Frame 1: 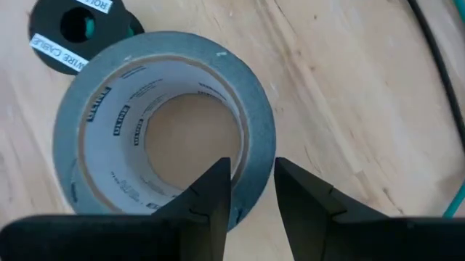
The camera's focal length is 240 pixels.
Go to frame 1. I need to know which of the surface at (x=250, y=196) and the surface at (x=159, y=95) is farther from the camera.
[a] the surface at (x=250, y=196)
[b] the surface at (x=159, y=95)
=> b
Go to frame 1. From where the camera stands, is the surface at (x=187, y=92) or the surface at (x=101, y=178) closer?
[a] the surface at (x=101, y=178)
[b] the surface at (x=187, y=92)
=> a
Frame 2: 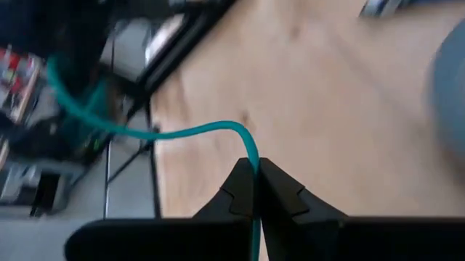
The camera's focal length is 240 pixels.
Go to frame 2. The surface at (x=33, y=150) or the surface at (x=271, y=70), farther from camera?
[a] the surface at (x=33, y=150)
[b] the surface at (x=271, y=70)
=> a
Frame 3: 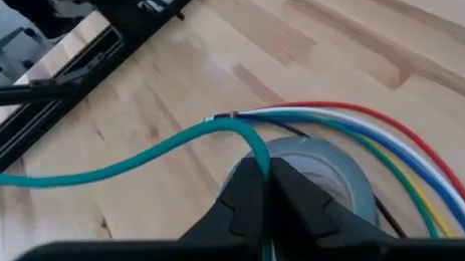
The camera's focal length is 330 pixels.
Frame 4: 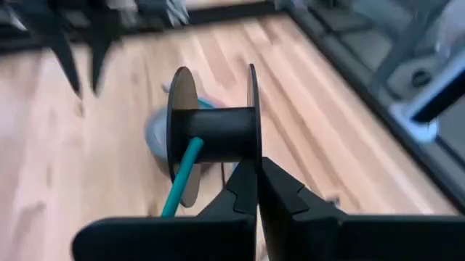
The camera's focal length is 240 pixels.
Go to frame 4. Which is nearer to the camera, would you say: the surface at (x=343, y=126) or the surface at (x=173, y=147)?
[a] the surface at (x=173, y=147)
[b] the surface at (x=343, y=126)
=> a
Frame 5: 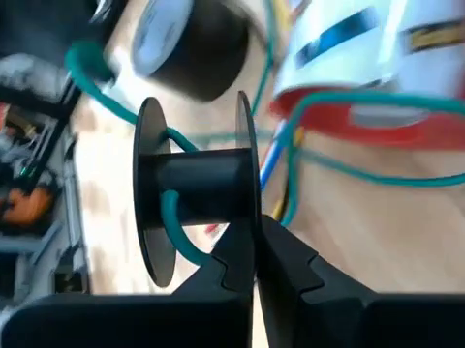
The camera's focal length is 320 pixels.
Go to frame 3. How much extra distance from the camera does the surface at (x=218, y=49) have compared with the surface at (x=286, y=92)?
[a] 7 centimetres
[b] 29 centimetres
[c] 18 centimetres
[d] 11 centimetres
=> a
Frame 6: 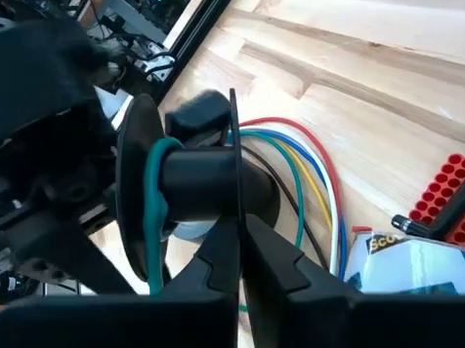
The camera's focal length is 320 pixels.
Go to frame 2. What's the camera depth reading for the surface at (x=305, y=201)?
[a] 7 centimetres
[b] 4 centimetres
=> a
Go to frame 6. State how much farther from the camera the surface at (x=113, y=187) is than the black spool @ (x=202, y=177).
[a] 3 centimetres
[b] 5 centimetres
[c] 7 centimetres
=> b
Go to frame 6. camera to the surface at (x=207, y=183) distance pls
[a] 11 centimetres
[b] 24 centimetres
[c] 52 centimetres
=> a
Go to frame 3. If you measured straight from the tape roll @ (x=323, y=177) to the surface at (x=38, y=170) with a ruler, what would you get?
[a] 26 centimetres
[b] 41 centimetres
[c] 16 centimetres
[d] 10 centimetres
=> b
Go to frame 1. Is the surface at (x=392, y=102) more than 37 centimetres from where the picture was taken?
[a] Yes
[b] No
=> b
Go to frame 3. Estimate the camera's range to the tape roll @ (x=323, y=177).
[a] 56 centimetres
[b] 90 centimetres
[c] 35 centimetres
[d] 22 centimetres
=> d
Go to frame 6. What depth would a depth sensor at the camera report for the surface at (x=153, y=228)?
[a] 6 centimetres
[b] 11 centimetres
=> b
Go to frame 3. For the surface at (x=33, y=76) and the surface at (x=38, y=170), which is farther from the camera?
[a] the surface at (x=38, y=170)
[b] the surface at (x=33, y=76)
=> b
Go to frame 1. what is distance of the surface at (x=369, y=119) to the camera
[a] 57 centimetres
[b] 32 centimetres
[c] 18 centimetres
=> c
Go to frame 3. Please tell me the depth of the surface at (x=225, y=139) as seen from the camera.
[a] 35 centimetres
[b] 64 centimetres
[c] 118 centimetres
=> a
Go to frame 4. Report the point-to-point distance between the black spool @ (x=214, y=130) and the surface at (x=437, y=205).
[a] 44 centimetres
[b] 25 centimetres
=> a
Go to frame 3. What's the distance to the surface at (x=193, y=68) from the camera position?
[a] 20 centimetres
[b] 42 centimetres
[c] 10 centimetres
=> b
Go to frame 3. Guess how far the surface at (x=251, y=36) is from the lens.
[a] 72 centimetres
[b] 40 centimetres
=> b
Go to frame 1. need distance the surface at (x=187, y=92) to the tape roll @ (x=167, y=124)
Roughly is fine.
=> 3 centimetres
